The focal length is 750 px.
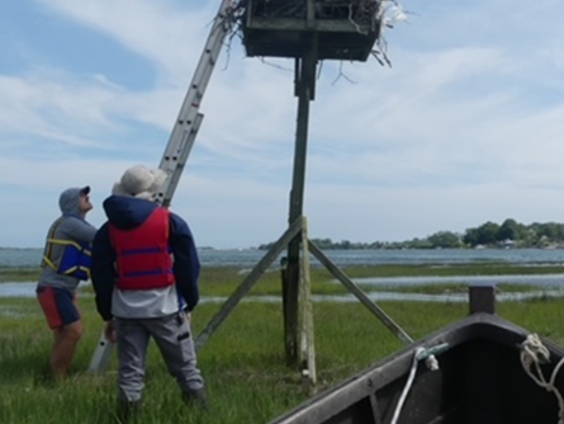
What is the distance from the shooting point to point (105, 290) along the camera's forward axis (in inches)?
219

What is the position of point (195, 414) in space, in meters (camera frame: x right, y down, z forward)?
(-0.63, 1.47, 5.60)

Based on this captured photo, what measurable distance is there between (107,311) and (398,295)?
17.7 meters

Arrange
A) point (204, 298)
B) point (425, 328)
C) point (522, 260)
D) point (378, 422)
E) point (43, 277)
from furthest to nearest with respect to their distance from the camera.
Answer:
point (522, 260) > point (204, 298) > point (425, 328) > point (43, 277) > point (378, 422)

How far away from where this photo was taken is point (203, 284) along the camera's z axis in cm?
2738

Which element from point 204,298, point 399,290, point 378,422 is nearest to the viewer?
point 378,422

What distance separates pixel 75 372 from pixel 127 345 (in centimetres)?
289

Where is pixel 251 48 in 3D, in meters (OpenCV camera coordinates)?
(-0.34, -1.82, 8.33)

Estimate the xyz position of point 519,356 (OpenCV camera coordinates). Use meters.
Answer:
(1.21, 0.73, 3.86)

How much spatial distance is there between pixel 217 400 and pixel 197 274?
4.19 ft

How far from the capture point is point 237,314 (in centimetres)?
1552

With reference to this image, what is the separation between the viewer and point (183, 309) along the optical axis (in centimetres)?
561

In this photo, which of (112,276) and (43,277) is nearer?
(112,276)

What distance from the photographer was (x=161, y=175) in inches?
223

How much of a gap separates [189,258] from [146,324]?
562 millimetres

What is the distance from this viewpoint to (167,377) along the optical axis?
753 centimetres

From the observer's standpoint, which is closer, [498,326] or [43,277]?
[498,326]

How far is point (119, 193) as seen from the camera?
5.54 m

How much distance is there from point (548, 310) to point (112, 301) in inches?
482

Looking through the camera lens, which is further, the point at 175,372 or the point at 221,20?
the point at 221,20

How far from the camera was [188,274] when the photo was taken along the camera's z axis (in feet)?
17.9

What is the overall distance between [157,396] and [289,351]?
2568 mm

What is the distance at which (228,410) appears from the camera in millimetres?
5823
